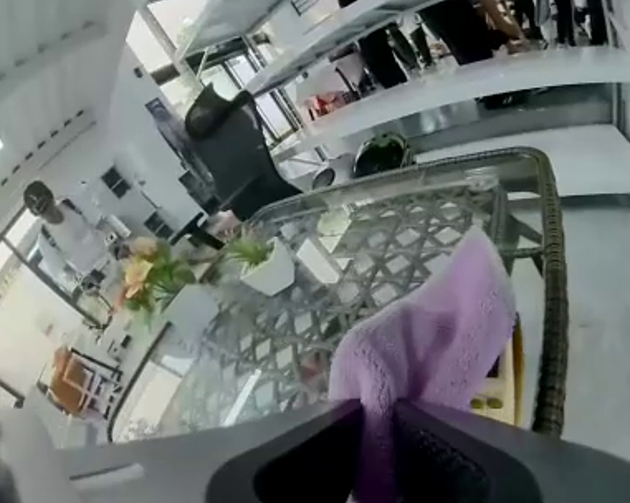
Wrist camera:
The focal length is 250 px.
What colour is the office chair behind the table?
The office chair is black.
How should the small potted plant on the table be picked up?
Gently by its pot, keeping it upright
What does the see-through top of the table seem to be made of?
Clear glass
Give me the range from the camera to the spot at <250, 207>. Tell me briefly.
It's roughly 130.7 centimetres from the lens.
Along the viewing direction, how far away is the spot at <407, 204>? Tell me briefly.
Approximately 30.8 centimetres.
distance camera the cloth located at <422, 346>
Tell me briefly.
Looks like 10.3 centimetres.
